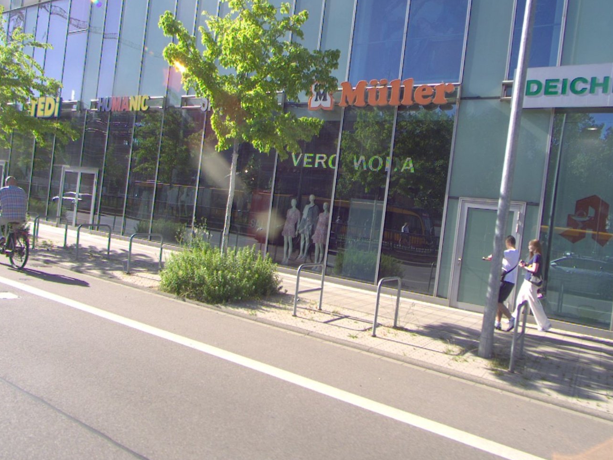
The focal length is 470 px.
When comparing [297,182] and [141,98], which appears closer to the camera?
[297,182]

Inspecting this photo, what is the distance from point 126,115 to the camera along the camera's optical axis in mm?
17242

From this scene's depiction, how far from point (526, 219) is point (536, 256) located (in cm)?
93

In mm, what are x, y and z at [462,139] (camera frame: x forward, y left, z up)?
(10489, -3542, 1985)

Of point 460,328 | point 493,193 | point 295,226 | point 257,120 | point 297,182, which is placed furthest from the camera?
point 297,182

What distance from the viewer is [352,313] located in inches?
344

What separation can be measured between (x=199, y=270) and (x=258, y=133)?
107 inches

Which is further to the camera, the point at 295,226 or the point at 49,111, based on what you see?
the point at 49,111

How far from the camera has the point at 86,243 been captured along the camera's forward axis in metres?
15.3

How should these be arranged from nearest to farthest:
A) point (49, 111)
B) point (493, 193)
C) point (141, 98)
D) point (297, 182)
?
1. point (493, 193)
2. point (297, 182)
3. point (141, 98)
4. point (49, 111)

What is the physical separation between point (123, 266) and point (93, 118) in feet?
31.0

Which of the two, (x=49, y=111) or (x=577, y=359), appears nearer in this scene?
(x=577, y=359)

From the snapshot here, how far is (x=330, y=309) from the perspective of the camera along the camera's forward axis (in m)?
8.76

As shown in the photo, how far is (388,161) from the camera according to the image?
1380cm

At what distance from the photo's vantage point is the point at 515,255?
27.3 ft

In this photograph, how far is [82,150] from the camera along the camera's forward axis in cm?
1850

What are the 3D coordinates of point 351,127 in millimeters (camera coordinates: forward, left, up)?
(12100, -1162, 2560)

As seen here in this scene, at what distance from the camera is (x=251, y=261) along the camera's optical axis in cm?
943

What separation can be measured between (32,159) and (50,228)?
8704mm

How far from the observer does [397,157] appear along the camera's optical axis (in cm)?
1510

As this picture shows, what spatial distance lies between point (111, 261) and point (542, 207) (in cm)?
1023

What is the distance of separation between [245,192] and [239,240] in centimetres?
2144

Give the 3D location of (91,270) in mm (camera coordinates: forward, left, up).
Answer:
(10595, 4777, -857)
